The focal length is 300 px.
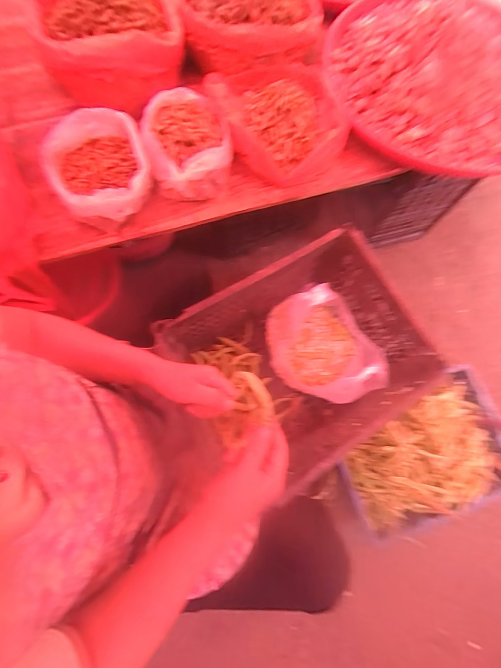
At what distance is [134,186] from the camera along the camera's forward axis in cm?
57.8

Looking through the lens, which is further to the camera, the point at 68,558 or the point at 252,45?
the point at 252,45

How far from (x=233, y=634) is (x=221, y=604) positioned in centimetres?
55.7

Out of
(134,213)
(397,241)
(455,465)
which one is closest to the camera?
(134,213)

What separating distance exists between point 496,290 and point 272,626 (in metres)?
1.346

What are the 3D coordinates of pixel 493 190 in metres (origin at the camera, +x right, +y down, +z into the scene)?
(1.084, -0.640, 1.318)

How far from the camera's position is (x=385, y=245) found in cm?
114.4

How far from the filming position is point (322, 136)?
0.650m

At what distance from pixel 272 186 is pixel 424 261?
31.71 inches

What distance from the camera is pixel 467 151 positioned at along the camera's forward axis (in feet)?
2.156

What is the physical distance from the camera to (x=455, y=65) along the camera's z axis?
63.7 cm

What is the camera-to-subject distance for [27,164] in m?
0.660

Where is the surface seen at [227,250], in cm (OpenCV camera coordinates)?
(-8.0, -29.5, 104.8)

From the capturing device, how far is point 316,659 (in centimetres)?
77.9

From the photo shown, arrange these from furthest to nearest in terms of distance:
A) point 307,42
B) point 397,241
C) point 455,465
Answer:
1. point 397,241
2. point 455,465
3. point 307,42

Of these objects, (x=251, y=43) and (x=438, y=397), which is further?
(x=438, y=397)

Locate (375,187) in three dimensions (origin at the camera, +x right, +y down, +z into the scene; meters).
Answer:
(0.373, -0.438, 0.886)

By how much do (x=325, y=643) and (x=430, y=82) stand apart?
54.88 inches

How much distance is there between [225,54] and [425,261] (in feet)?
3.112

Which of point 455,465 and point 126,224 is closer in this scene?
point 126,224

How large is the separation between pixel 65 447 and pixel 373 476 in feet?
2.458

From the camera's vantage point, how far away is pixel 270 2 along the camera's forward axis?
0.682 m

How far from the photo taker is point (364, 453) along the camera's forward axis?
31.69 inches
